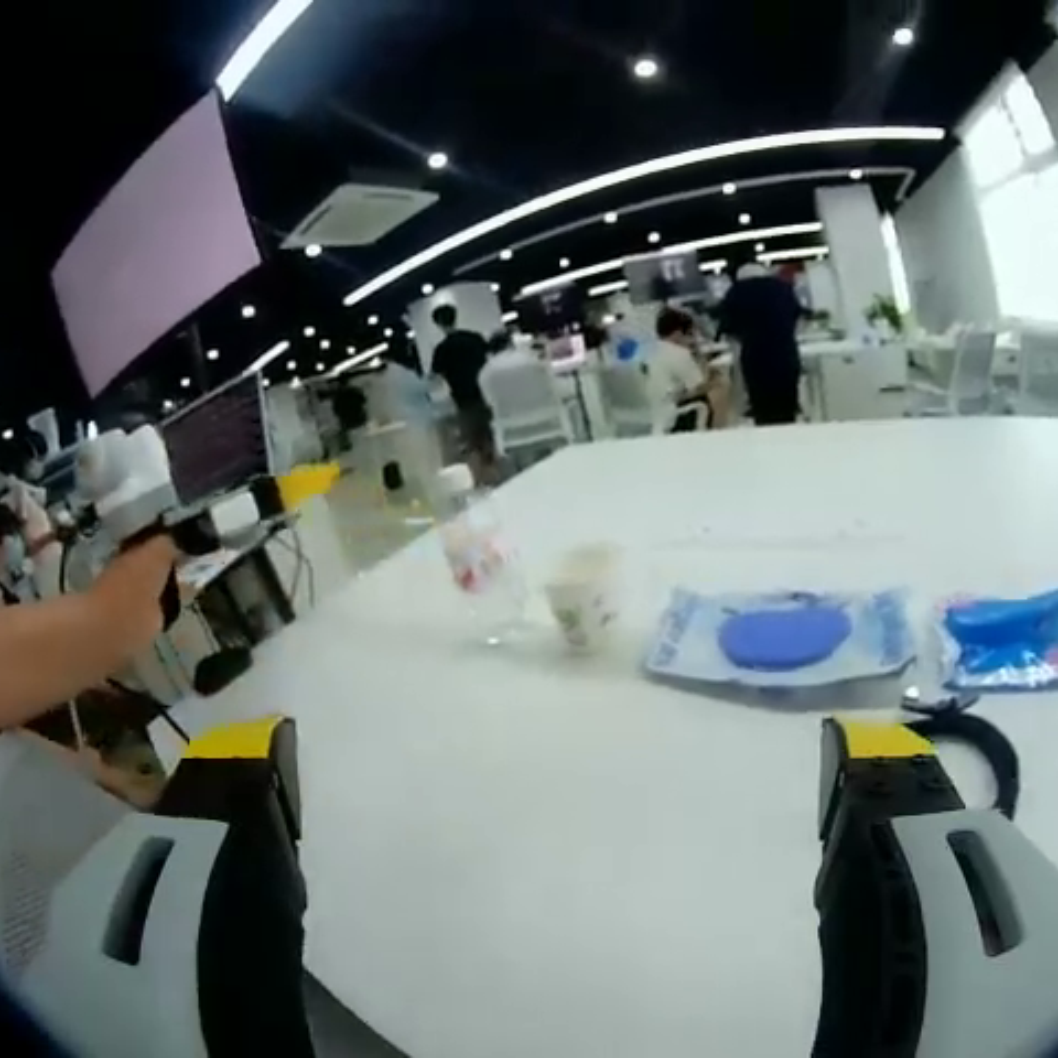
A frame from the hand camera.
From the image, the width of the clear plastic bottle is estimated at 55 mm.
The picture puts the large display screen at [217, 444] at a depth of 650 mm.
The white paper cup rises 78 mm from the tabletop.
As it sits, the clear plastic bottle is 160 mm tall.
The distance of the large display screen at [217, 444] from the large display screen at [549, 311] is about 3182 mm.
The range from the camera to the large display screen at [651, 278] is 3000 mm.
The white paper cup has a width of 60 mm.
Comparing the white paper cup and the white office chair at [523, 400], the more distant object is the white office chair.
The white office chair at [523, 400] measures 446 mm across.
